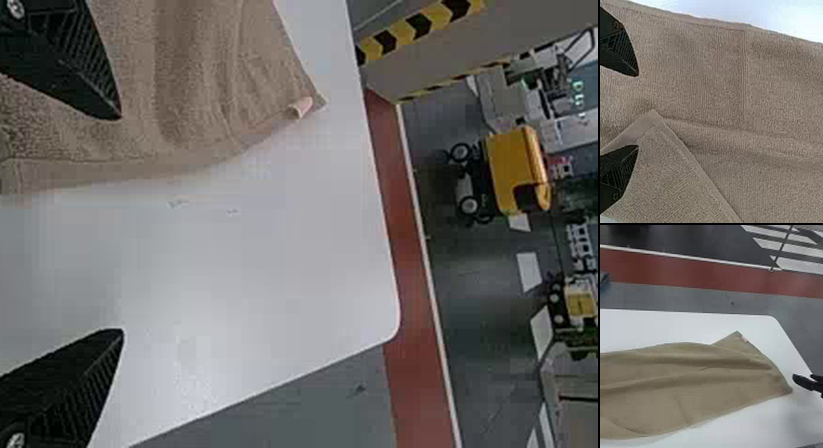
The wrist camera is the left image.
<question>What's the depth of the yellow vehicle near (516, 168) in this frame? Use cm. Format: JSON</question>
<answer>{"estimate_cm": 363.2}</answer>
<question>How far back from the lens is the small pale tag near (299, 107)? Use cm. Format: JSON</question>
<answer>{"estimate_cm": 38.6}</answer>
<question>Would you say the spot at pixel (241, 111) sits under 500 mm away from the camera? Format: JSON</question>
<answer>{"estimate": true}</answer>
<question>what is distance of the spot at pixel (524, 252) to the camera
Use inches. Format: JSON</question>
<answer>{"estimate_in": 252.3}</answer>
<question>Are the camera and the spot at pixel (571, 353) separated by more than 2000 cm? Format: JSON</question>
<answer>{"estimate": false}</answer>
